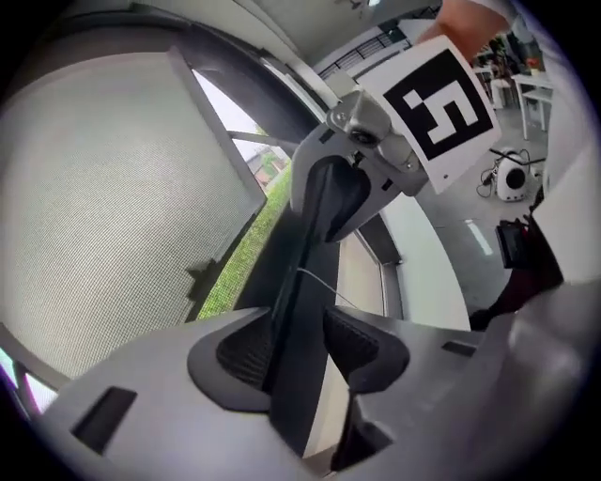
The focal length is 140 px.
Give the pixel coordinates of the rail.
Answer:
[315, 282]

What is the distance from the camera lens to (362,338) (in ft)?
0.180

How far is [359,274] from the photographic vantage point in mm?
660

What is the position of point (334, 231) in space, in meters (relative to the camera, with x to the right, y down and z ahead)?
(0.042, -0.009, 0.162)

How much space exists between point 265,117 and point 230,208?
326mm

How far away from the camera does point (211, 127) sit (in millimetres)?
380

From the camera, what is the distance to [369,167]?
10.9 cm

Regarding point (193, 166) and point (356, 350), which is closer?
point (356, 350)

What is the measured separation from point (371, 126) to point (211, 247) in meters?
0.437

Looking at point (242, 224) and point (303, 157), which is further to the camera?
point (242, 224)

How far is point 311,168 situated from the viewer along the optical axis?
12.5cm

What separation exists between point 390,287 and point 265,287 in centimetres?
75.9

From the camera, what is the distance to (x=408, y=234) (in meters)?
0.767

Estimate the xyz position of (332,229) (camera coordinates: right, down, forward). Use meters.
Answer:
(0.040, -0.011, 0.164)

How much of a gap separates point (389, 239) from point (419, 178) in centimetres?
64.4

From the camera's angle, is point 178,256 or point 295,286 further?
point 178,256

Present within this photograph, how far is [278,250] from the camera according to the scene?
128mm

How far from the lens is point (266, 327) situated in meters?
0.080
